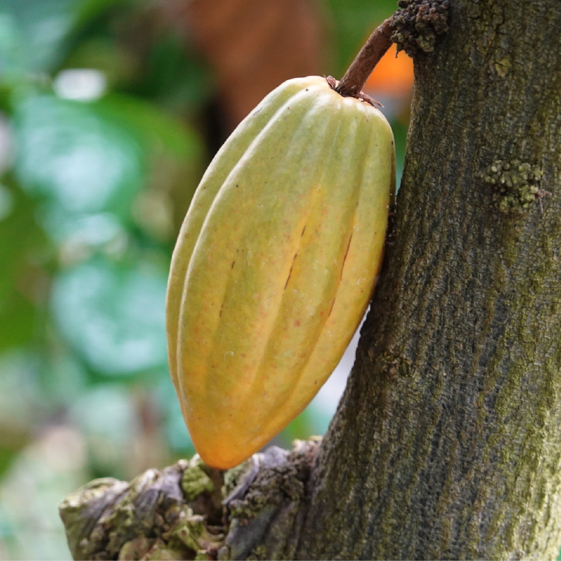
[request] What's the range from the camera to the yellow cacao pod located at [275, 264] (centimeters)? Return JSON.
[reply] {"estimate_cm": 38.1}
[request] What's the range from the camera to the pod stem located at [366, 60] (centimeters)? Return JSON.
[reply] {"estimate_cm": 40.2}
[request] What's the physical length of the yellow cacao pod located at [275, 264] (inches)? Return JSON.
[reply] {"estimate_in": 6.4}
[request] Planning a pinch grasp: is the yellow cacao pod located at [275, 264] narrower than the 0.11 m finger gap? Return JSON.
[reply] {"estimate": true}
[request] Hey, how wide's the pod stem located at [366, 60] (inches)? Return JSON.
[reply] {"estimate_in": 0.4}
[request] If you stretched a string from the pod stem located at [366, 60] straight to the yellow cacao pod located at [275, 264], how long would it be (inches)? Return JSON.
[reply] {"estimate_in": 3.9}
